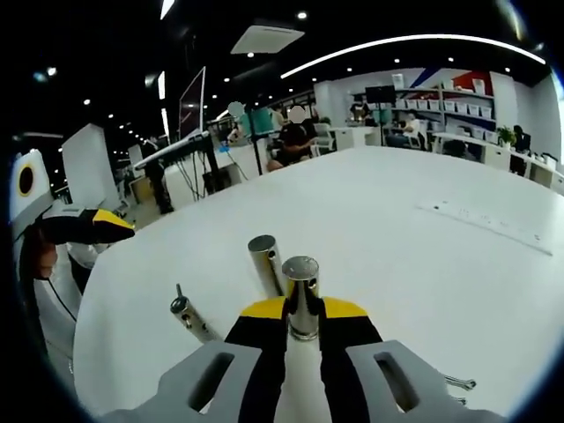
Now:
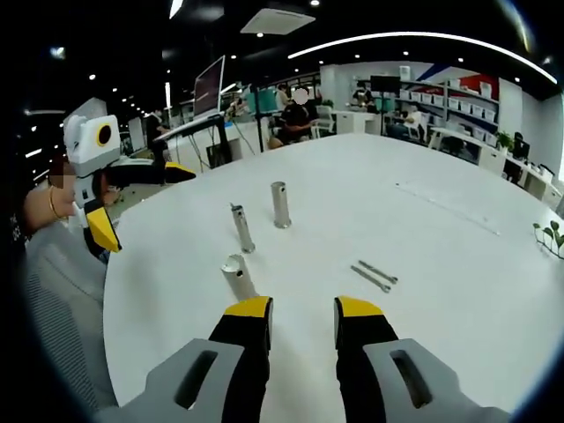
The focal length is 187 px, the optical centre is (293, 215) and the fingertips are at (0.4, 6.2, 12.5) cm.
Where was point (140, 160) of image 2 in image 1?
[70, 210]
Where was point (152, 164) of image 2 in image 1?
[80, 216]
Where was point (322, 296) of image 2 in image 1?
out of view
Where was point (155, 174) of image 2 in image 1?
[85, 229]
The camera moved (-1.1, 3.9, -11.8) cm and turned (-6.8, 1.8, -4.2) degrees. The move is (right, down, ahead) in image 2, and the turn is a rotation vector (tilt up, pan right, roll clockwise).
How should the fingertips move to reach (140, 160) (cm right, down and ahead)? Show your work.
Same point in image 1: (70, 210)
Lens distortion: too large to triangulate
Depth by eye ≈ 18.7 cm
Right of the camera ≈ -21.4 cm
Down from the camera ≈ -7.6 cm
Offset = (right, down, depth) − fingertips = (-21.4, -7.6, 18.7) − (0.4, 6.2, 12.5) = (-21.8, -13.8, 6.2) cm
Between the fingers? no
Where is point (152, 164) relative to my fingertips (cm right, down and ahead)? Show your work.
Same point in image 1: (80, 216)
Lens distortion: too large to triangulate
Depth by eye ≈ 19.3 cm
Right of the camera ≈ -19.0 cm
Down from the camera ≈ -6.9 cm
Offset = (right, down, depth) − fingertips = (-19.0, -6.9, 19.3) − (0.4, 6.2, 12.5) = (-19.4, -13.1, 6.8) cm
Between the fingers? no
